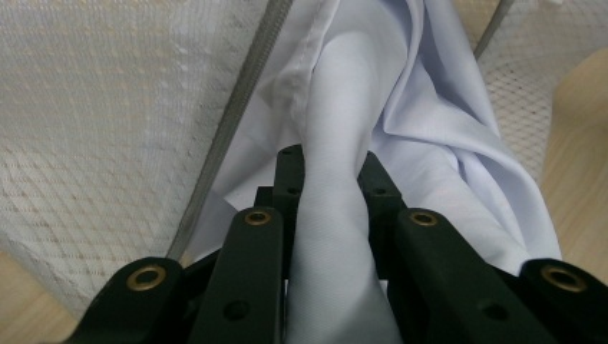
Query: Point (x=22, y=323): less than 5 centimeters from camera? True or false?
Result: false
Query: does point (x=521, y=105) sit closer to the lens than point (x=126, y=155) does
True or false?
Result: false
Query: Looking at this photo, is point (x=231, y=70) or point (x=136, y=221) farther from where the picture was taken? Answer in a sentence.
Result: Between point (x=231, y=70) and point (x=136, y=221), the more distant from the lens is point (x=231, y=70).
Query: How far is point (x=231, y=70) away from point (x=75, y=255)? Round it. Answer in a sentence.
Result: The real-world distance between point (x=231, y=70) and point (x=75, y=255) is approximately 12 centimeters.
